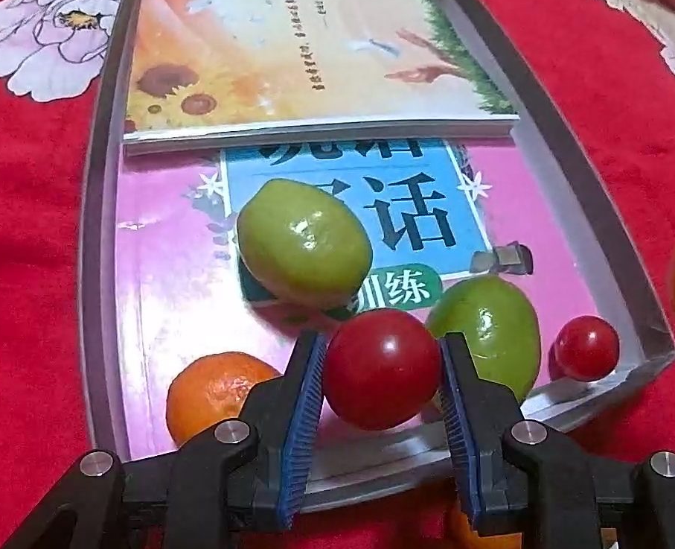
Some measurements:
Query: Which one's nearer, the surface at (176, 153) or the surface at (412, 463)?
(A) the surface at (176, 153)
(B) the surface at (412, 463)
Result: B
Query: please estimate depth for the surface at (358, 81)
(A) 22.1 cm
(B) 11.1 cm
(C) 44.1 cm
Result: A
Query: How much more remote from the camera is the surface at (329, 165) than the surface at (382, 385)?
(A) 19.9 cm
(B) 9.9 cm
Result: B
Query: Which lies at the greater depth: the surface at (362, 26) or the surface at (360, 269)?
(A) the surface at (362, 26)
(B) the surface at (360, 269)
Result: A
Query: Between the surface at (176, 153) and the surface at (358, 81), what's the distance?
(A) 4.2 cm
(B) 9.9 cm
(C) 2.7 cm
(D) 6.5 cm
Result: B
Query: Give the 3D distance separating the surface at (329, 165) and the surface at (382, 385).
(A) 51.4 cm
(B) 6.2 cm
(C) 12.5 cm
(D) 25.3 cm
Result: C
